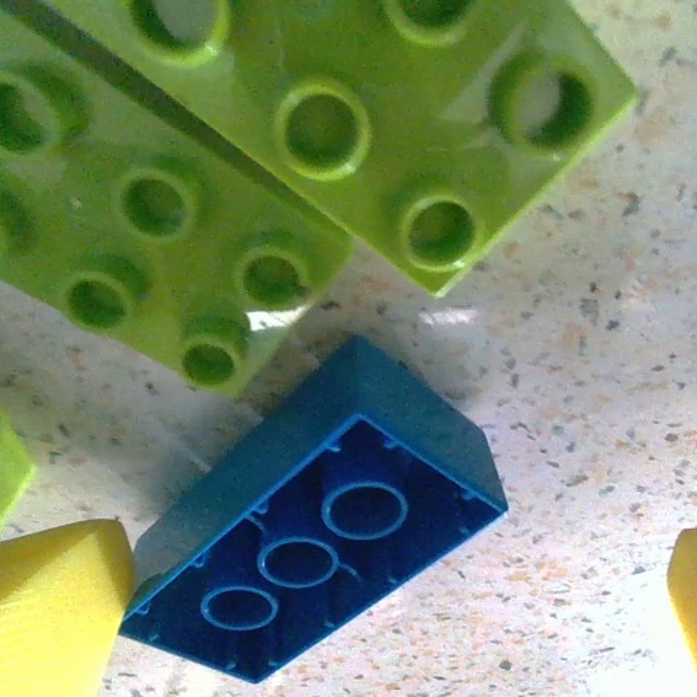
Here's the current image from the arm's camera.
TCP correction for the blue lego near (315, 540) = 1.3 centimeters left / 0.6 centimeters up
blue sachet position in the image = blue sachet not visible
